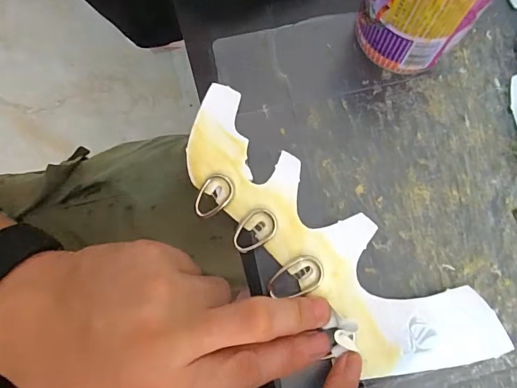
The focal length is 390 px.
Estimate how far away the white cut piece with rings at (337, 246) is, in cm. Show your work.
Opposite edges: (202, 100), (506, 353)
True size ≈ 22.7 cm
Apparent size = √((506 − 202)² + (353 − 100)²) = 396 px
Depth = focal length × true size / apparent size = 390 × 22.7 / 396 = 22.4 cm
